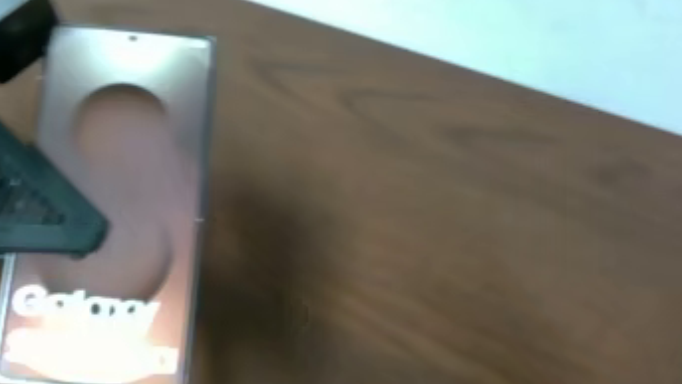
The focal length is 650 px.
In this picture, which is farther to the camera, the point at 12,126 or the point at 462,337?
the point at 12,126

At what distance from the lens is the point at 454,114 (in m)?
0.65

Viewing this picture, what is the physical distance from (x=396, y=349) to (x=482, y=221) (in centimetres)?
14.9

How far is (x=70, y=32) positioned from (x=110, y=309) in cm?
13.2

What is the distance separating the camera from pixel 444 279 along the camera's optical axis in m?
0.51

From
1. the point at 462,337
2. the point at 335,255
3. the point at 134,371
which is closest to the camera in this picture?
the point at 134,371

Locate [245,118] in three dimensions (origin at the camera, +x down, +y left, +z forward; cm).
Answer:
(-6.9, 9.2, 61.3)

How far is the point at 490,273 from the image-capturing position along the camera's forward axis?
51.9cm

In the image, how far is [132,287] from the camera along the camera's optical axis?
0.25 metres

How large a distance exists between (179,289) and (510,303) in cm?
31.8

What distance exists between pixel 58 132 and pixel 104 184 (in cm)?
3.2

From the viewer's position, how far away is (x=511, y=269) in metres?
0.53

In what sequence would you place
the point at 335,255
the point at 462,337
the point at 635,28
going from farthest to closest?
the point at 635,28 > the point at 335,255 > the point at 462,337

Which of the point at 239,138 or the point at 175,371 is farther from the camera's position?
the point at 239,138

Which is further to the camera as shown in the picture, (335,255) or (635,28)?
(635,28)

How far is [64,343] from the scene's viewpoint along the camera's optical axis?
0.776 ft

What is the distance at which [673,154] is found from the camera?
2.106 feet

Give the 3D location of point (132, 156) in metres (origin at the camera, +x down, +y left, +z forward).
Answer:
(-0.016, 0.090, 0.271)

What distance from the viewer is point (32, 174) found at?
0.24 m

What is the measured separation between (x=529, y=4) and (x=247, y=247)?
0.34 meters

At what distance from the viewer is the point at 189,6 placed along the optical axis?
28.95 inches

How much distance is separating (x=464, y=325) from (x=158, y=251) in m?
0.29

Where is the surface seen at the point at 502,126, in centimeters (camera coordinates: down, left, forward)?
(-6.0, -14.8, 64.4)
